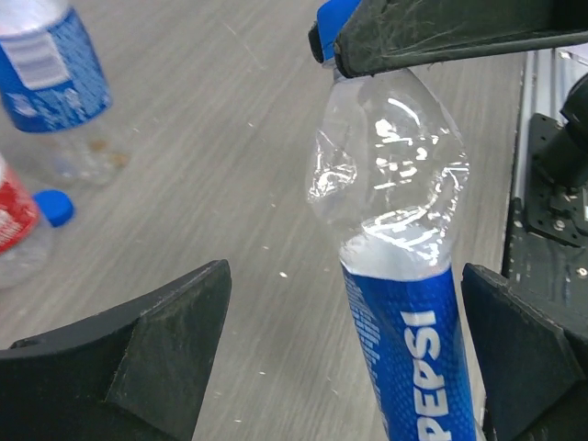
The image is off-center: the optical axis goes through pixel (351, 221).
Taking the point where the gripper's fingers meet when closed as the origin, give the x, y, z location of the blue label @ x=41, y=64 in meters along the camera axes, x right, y up, z forward.
(-0.187, 0.114, 0.092)
camera frame is x right, y up, z forward. where is the blue-labelled bottle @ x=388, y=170, in meters?
(0.011, 0.016, 0.122)
